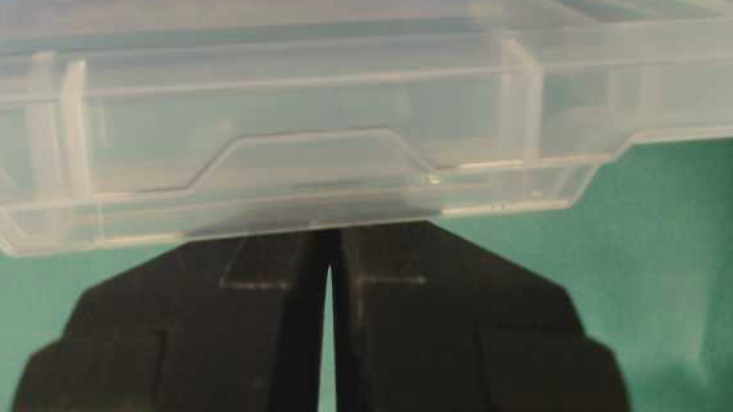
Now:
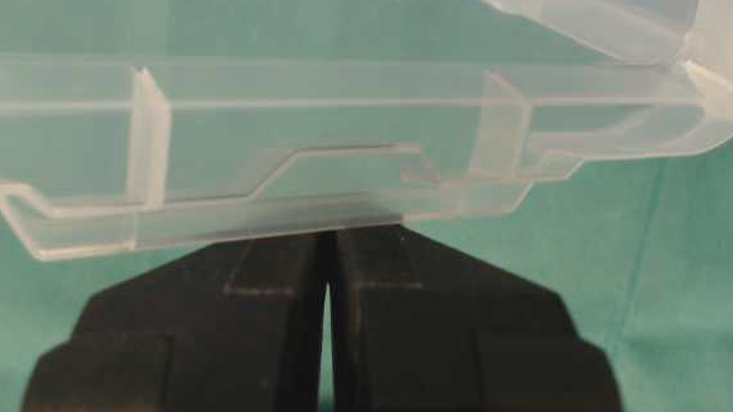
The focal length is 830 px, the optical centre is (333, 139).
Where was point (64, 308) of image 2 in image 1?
out of view
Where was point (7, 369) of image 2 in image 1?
out of view
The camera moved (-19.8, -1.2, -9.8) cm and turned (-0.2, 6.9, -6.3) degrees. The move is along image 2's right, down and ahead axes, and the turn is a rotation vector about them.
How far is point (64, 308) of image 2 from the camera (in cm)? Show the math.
In image 1: out of view, so can't triangulate
Estimated depth ≈ 34.0 cm
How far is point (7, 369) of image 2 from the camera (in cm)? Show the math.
In image 1: out of view, so can't triangulate
Estimated depth ≈ 34.2 cm
